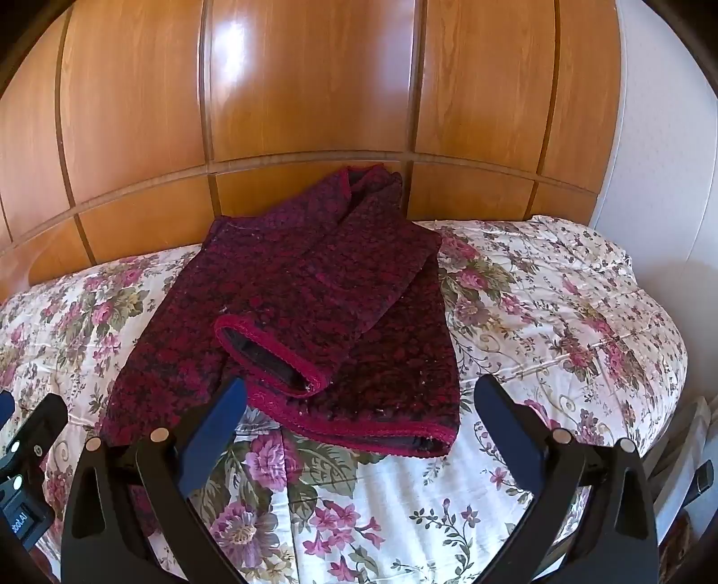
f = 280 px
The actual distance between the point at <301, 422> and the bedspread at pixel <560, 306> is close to 47.1 cm.
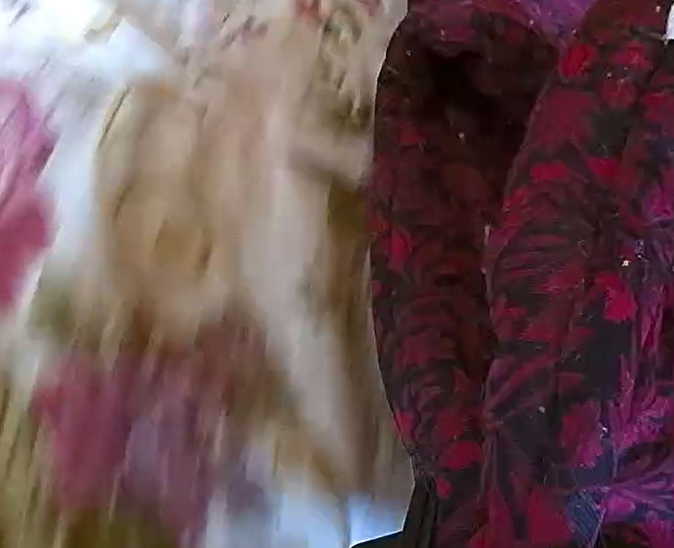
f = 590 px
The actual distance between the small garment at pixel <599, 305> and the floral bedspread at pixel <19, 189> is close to 14.0 cm.
